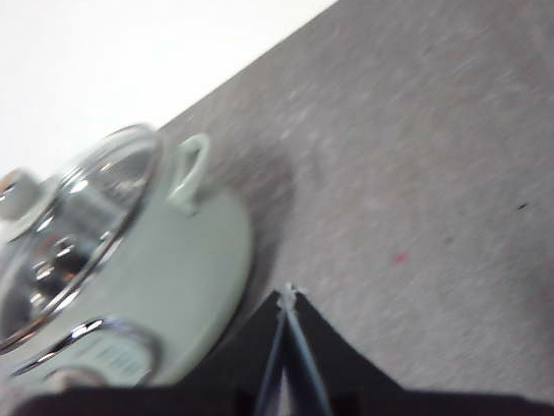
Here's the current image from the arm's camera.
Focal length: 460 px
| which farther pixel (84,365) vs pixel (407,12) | pixel (407,12) |
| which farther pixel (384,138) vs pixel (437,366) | pixel (384,138) |
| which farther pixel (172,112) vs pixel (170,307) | pixel (172,112) |
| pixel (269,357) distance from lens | 9.0 centimetres |
